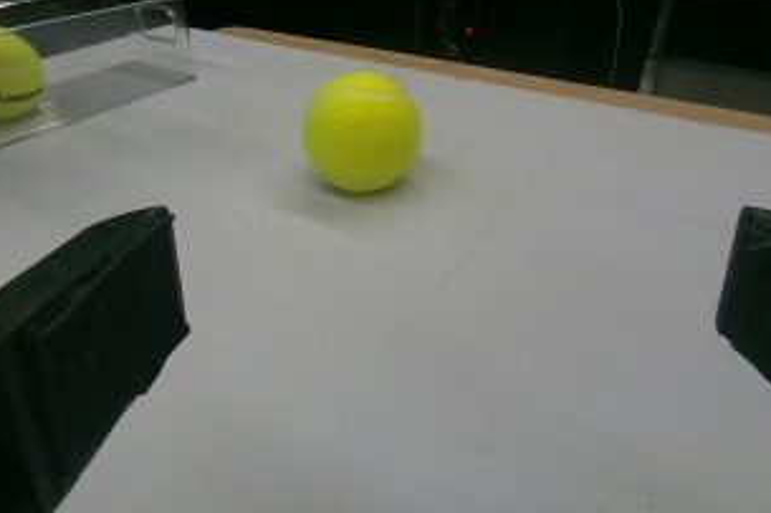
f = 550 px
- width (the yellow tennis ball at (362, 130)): 6.1 cm
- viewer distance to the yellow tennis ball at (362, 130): 27.7 cm
